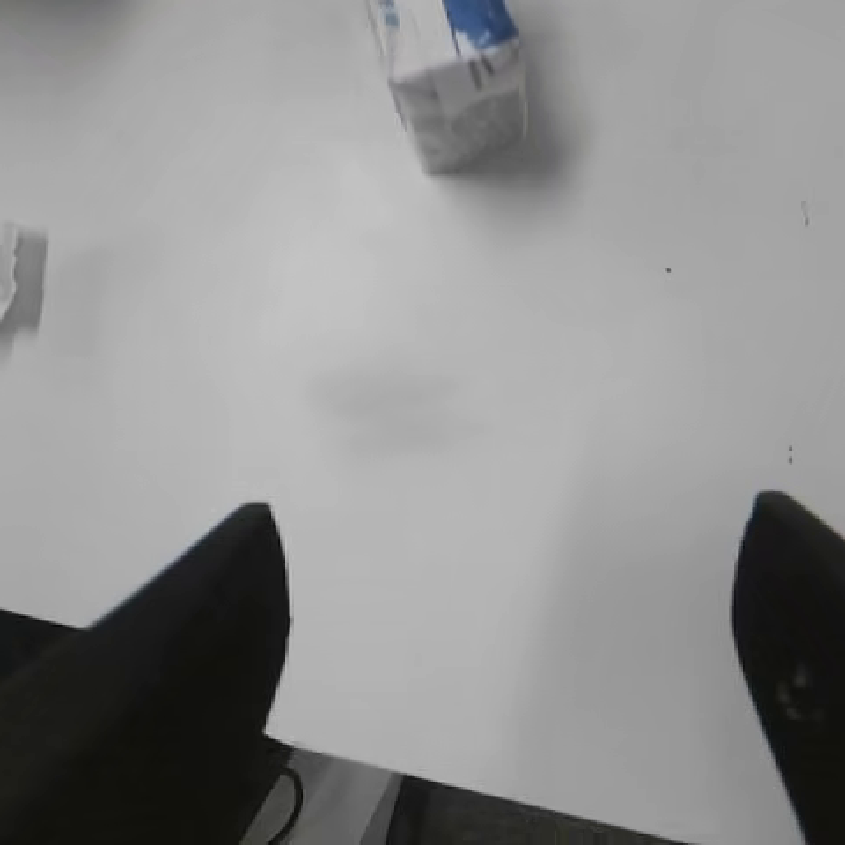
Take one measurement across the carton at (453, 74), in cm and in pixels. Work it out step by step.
Real size ≈ 3.5 cm
Endpoints: (391, 92), (521, 55)
Size in pixels = √((521 - 391)² + (92 - 55)²) = 135 px
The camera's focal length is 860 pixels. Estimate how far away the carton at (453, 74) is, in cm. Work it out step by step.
Distance from the camera = focal length · real size / size in pixels = 860 · 3.5 / 135 = 22.3 cm
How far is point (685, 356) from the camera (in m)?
0.318
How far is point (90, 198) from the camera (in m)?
0.318
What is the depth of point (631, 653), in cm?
32.1
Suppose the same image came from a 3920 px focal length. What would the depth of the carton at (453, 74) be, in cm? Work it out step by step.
Distance from the camera = focal length · real size / size in pixels = 3920 · 3.5 / 135 = 101.6 cm
